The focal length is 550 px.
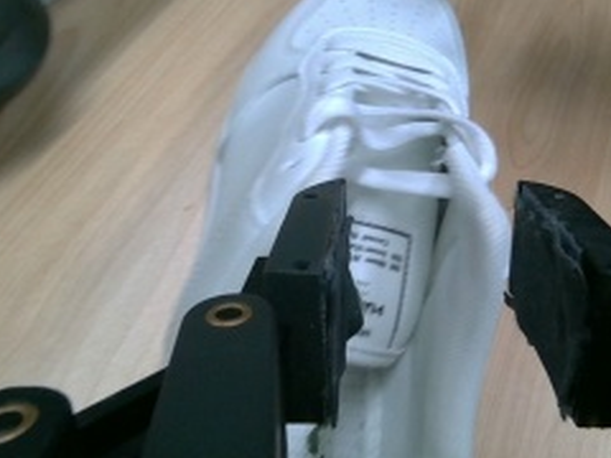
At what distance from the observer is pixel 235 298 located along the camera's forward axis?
0.078 meters

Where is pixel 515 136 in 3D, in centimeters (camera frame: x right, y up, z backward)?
(11.7, 5.2, -29.3)

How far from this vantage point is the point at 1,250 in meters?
0.219

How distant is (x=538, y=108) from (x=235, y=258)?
0.231m

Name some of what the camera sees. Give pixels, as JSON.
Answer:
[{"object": "collar wall", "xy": [474, 258]}]

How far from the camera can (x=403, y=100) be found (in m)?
0.189

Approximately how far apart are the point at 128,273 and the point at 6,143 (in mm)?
77

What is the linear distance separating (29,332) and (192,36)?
160 mm

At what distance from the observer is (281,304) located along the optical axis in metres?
0.077

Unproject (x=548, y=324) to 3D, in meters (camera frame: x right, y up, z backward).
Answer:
(0.040, -0.016, -0.086)

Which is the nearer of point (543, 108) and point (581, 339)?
point (581, 339)

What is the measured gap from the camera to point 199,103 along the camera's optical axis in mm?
266

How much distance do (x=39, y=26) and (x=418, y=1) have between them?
15.6cm

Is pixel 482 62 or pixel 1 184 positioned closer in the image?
pixel 1 184

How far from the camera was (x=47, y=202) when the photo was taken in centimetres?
23.1

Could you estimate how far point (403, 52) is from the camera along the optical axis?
0.208 metres

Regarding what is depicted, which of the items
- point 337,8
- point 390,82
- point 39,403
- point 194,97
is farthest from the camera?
point 194,97

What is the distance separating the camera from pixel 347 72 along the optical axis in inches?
7.59
